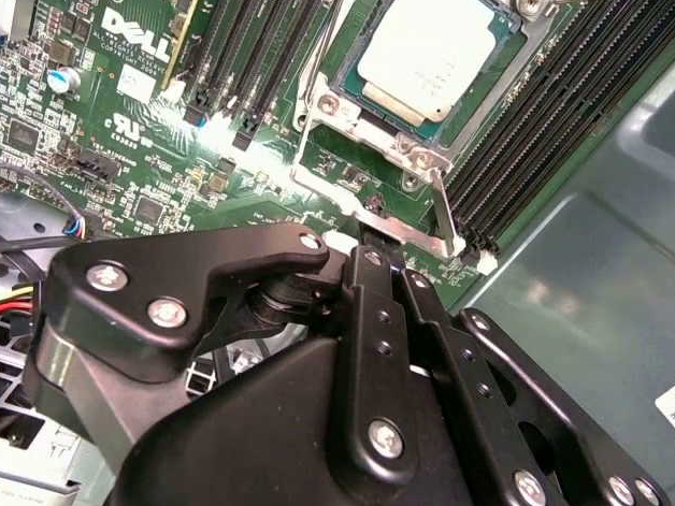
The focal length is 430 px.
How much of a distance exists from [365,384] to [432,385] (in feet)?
0.09

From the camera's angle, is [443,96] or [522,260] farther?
[522,260]

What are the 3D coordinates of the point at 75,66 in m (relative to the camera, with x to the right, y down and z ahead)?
(-0.105, -0.075, 0.167)

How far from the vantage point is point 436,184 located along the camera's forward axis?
0.627 feet

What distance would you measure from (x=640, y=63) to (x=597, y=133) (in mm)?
30

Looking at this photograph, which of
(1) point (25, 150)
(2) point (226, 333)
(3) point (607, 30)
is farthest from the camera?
(1) point (25, 150)

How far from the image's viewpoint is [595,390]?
0.14 metres

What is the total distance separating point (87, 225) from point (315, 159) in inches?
4.21

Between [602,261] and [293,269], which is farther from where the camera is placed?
[602,261]

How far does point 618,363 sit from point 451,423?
0.305 feet

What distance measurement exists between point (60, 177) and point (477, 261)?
0.20 metres

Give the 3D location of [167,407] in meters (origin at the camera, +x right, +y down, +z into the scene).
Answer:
(-0.027, 0.025, 0.067)

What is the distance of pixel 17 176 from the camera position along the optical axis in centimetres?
19.1

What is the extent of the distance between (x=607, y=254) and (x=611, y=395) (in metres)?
0.06

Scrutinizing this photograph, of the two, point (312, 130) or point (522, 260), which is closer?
point (312, 130)

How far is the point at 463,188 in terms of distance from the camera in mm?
195

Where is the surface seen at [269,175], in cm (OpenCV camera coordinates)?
(-3.1, -3.5, 19.4)

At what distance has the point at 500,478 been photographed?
2.63 inches

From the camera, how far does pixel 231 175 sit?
19.4 centimetres

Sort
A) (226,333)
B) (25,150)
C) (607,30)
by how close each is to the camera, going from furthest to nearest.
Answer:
(25,150) → (607,30) → (226,333)

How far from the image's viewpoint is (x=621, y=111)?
181mm

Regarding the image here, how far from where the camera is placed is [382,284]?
11.6 centimetres

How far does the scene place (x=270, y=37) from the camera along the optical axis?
16.2 cm
